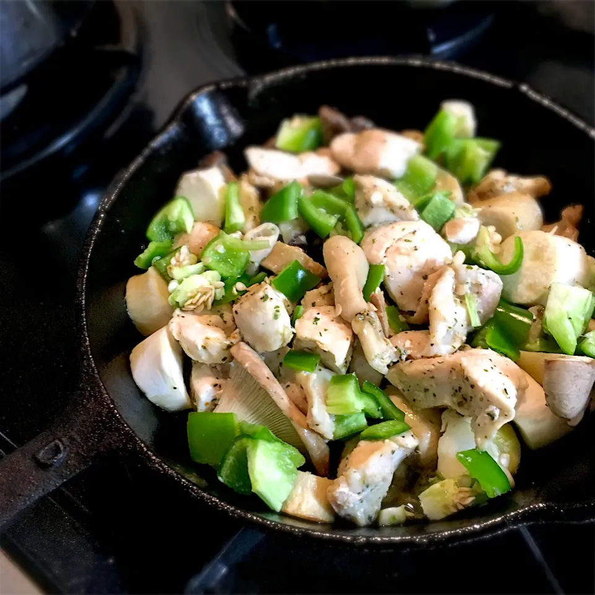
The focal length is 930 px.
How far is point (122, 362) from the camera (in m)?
0.392
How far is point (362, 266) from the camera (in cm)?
39.4
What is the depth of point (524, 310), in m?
0.398
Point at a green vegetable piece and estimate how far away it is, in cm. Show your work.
Position in the image: (273, 470)
Edge pixels: (270, 442), (277, 511)
Span in the image = sqrt((277 - 270)^2 + (511 - 442)^2) = 69 px
Physical span: about 2.6 cm
Distance = focal length * physical span / span in the image = 930 * 2.6 / 69 = 35.0 cm
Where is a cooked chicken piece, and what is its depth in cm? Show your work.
Position in the image: (464, 387)
Edge pixels: (387, 374), (521, 395)
Span in the image = sqrt((521 - 387)^2 + (395 - 374)^2) = 136 px
Physical span: about 5.3 cm
Distance = focal length * physical span / span in the image = 930 * 5.3 / 136 = 36.2 cm
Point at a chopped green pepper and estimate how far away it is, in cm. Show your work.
Position in the image: (484, 471)
Edge pixels: (462, 450), (506, 492)
Span in the image = sqrt((506 - 462)^2 + (492 - 450)^2) = 61 px
Physical span: about 2.3 cm
Distance = focal length * physical span / span in the image = 930 * 2.3 / 61 = 35.1 cm
